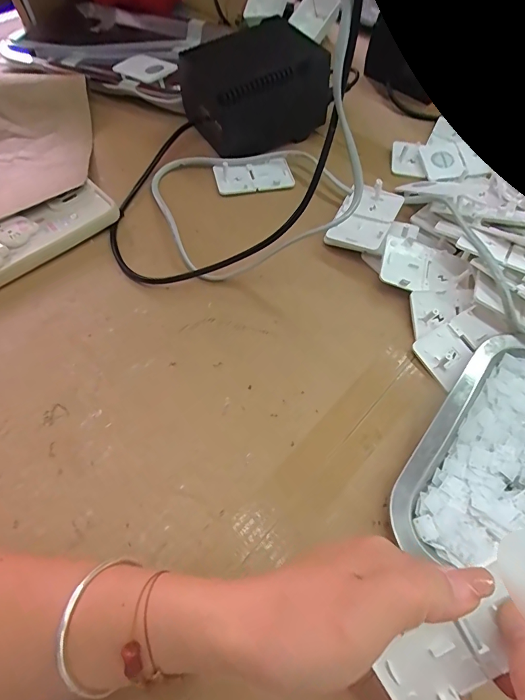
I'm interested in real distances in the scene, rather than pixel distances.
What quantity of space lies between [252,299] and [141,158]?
28.3 cm

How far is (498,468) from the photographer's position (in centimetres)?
29.3

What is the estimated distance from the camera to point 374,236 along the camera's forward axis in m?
0.395

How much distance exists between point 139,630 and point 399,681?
0.384ft

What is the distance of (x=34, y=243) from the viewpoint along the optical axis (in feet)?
1.256

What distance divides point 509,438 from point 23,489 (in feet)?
1.160

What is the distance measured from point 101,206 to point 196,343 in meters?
0.185

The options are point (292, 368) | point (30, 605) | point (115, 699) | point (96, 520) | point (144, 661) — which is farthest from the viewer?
point (292, 368)

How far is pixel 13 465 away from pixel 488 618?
0.300 meters

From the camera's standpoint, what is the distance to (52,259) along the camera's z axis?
39.1 centimetres

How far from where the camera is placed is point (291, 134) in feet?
1.645

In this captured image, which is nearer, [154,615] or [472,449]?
[154,615]

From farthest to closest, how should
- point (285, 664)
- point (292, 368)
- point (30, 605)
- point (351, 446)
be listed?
point (292, 368)
point (351, 446)
point (30, 605)
point (285, 664)

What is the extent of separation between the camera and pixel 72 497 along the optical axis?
28.2cm

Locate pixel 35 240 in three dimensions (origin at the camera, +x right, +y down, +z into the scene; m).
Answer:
(-0.215, -0.104, 0.385)

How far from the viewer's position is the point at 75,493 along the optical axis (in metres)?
0.283

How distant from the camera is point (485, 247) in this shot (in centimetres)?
34.2

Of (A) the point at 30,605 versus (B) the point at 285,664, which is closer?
(B) the point at 285,664

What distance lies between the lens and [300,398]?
0.327 meters

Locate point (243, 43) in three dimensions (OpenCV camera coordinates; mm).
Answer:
(-21, -342, 453)

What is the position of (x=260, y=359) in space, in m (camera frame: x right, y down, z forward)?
(-0.001, 0.008, 0.345)

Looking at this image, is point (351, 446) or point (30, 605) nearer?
point (30, 605)

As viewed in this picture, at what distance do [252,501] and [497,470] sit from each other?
177 mm
